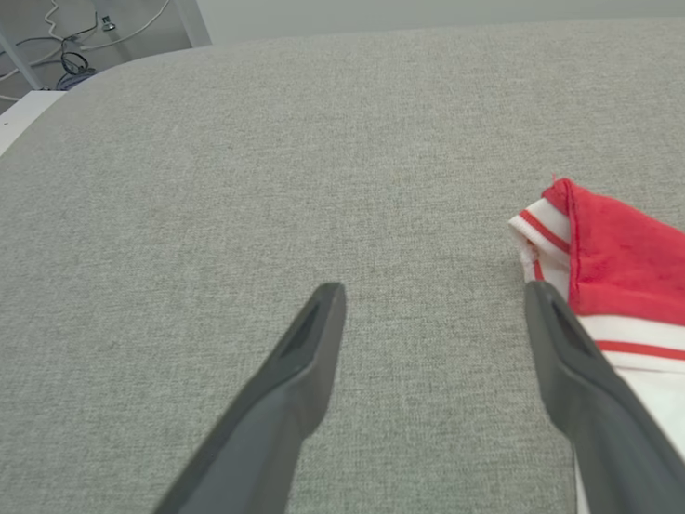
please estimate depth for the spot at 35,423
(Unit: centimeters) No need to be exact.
The spot at 35,423 sits about 19 cm away.
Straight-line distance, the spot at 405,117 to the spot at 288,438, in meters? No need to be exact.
Estimated: 0.23 m.
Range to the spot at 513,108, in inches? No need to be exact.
10 in from the camera.
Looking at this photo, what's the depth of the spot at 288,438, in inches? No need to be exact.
About 3 in.
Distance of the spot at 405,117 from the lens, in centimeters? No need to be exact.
The camera is 27 cm from the spot at 405,117.
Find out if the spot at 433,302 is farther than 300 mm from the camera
No
